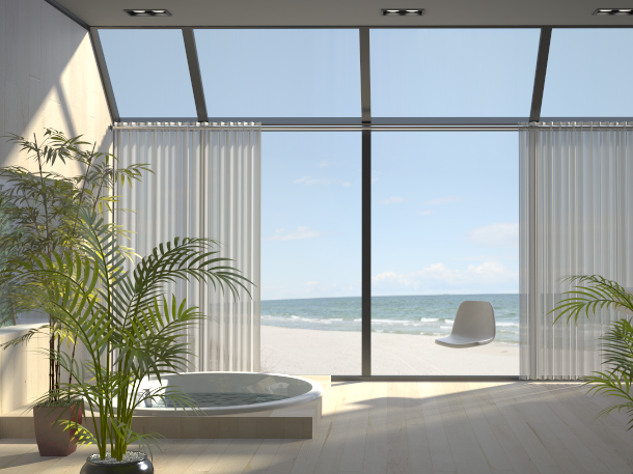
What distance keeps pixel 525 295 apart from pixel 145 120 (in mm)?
3409

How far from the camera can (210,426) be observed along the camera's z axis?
5.38 m

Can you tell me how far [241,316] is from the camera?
7.50m

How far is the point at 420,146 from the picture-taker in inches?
696

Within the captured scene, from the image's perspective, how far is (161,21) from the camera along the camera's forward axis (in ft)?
22.4

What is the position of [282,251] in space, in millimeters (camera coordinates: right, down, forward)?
(-636, 275, 17658)

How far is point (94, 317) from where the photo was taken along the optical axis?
148 inches

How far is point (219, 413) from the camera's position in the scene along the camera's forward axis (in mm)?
5445

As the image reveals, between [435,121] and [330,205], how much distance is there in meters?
10.3

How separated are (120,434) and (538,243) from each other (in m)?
4.41

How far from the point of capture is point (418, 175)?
58.1 ft

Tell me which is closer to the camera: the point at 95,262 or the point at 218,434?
the point at 95,262

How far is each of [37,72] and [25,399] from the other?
81.9 inches

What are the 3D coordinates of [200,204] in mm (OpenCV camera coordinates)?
(-934, -263, 7543)

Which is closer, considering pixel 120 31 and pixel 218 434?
pixel 218 434

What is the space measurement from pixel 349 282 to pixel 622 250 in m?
10.7

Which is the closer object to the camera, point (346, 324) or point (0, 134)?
point (0, 134)

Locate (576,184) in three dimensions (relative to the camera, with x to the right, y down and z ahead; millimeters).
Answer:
(2099, -427, 7286)

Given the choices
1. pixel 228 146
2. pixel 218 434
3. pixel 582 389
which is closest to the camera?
pixel 218 434

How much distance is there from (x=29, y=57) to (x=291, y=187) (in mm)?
11859

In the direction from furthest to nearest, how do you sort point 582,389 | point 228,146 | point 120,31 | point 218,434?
point 120,31 > point 228,146 > point 582,389 > point 218,434

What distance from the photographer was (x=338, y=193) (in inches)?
699

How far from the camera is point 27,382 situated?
591 cm
